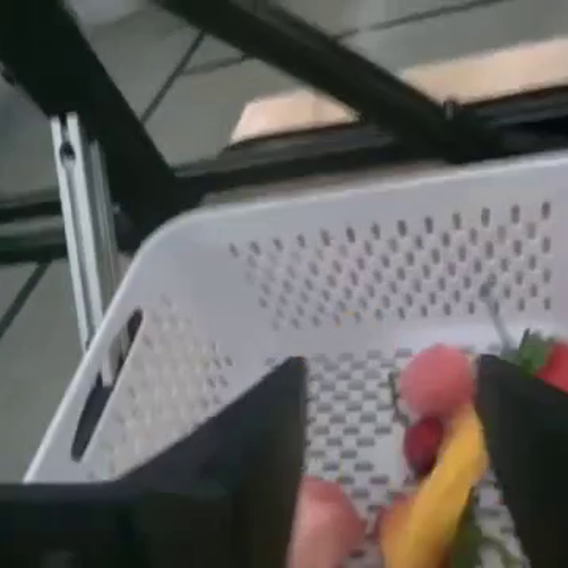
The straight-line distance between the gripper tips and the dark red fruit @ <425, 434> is 9.4 centimeters.
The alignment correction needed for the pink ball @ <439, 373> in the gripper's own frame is 2.7 centimeters to the right and 4.7 centimeters down.
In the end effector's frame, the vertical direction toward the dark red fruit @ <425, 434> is down.
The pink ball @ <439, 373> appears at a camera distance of 20.2 centimeters.
